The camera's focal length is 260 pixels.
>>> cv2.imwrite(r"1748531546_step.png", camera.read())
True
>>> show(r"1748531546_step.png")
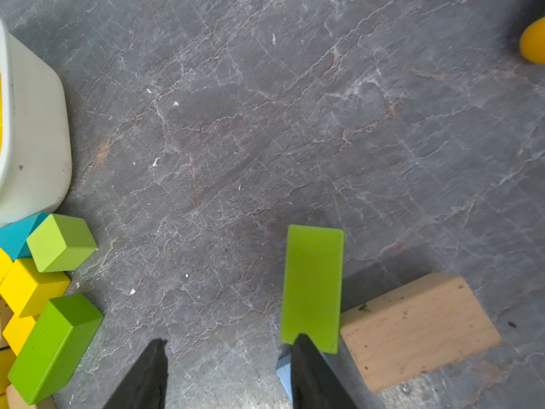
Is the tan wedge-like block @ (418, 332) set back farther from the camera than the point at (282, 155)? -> No
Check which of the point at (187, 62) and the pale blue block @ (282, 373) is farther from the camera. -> The point at (187, 62) is more distant.
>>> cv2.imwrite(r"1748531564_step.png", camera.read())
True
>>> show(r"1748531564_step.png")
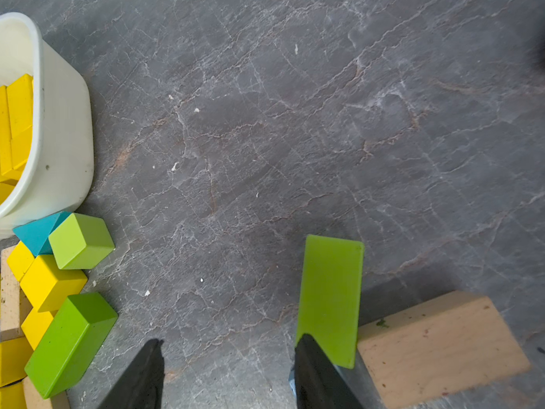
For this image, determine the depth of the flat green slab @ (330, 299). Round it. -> Roughly 14 cm.
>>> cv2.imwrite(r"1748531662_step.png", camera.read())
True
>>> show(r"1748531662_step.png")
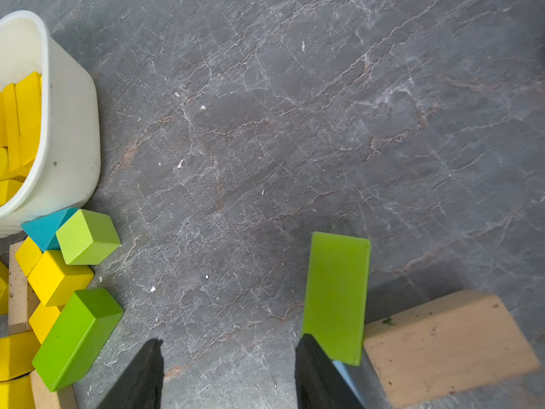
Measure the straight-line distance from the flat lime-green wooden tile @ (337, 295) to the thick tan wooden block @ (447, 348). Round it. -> About 5 cm, straight-line.
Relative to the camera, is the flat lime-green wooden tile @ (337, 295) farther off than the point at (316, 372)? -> Yes
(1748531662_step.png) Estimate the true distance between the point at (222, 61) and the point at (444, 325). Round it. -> roughly 22 cm
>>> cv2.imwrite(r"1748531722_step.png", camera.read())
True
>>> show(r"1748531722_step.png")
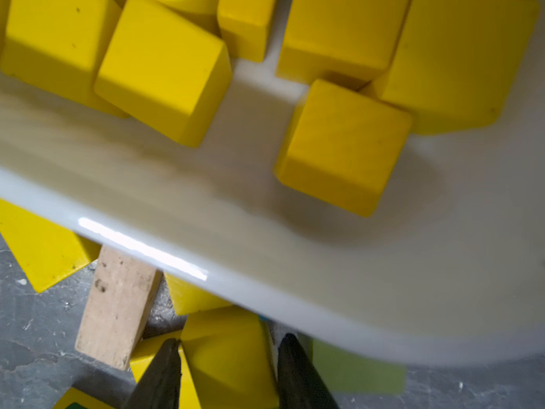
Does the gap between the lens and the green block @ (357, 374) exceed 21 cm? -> No
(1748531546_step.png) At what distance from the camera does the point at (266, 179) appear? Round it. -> The depth is 19 cm.
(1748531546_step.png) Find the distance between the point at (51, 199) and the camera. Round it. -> That's 18 cm.
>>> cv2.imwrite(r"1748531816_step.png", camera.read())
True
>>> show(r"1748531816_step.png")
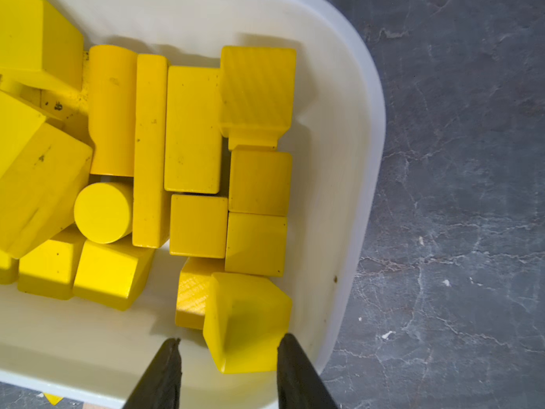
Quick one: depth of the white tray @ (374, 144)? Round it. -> The camera is 11 cm from the white tray @ (374, 144).
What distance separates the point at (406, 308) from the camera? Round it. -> Maybe 19 cm.
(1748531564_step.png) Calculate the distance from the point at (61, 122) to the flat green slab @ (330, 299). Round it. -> Roughly 22 cm in a straight line.
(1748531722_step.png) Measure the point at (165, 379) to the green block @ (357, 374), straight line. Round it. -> Roughly 6 cm in a straight line.
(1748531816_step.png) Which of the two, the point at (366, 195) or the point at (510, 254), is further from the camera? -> the point at (510, 254)
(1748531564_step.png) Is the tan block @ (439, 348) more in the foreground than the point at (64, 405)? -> Yes
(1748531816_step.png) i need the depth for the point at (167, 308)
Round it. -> 15 cm, roughly.
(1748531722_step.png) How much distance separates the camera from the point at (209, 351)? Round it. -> It's 8 cm away.
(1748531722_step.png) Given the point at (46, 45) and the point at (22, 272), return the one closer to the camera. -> The point at (46, 45) is closest.
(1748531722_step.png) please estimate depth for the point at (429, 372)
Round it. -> Estimated at 13 cm.
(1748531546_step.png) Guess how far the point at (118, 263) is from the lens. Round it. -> The camera is 19 cm from the point at (118, 263).
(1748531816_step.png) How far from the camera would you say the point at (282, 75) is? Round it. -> That's 11 cm.
